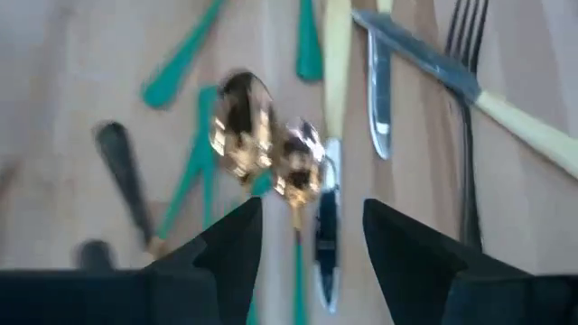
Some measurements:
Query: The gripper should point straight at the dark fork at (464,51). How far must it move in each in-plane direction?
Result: Move the gripper 11.5 centimeters to the right and 5.6 centimeters up.
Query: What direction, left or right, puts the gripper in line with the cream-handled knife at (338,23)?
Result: Right, as far as I can tell.
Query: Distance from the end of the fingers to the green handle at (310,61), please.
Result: Distance is 12.9 centimeters.
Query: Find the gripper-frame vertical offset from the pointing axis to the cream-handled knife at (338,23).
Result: For the arm to point straight at the cream-handled knife at (338,23), its up/down shift in the gripper frame is 7.4 centimeters up.
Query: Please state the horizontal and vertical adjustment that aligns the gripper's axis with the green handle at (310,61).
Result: The alignment correction needed for the green handle at (310,61) in the gripper's frame is 0.5 centimeters to the right and 4.9 centimeters up.
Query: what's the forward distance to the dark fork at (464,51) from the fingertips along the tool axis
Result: 12.6 centimeters in the pointing direction.
